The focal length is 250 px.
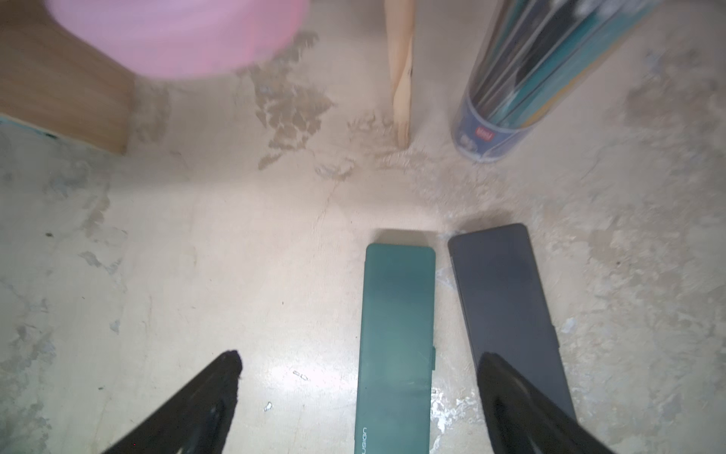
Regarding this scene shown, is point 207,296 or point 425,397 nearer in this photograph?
point 425,397

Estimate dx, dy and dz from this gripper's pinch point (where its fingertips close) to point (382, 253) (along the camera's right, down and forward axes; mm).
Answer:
(24, -24, 167)

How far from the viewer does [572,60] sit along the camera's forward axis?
130 mm

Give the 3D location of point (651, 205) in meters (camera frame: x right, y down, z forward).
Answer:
(0.281, -0.018, 0.244)

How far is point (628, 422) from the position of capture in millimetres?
229

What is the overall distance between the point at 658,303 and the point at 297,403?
1.198 feet

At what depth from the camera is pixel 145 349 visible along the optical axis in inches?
12.43

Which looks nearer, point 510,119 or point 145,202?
point 510,119

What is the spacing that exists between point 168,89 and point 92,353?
342mm

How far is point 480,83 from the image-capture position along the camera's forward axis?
0.613 feet

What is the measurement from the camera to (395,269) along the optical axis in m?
0.259

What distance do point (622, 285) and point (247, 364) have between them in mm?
393

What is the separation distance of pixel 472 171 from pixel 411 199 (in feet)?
0.230

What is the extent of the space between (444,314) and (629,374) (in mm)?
167

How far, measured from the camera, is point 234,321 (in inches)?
11.82

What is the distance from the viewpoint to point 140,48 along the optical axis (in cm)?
7.5

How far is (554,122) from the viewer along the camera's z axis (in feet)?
0.871

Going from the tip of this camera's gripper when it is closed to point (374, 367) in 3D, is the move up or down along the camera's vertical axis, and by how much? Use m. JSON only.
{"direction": "down", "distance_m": 0.080}

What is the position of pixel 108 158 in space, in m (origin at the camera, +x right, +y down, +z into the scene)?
(-0.353, -0.087, 0.359)

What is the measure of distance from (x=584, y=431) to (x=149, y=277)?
41.7 centimetres

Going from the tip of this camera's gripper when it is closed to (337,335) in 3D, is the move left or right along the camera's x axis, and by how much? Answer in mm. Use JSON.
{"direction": "left", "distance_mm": 24}

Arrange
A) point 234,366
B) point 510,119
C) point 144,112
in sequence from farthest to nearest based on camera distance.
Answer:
point 144,112
point 510,119
point 234,366

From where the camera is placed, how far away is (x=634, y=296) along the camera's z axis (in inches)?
9.39

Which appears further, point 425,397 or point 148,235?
point 148,235

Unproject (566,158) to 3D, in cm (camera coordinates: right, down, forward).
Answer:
(21.3, -6.3, 26.0)

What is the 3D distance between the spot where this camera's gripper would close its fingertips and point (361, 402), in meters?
0.190

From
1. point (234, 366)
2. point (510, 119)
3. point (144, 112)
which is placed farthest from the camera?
point (144, 112)
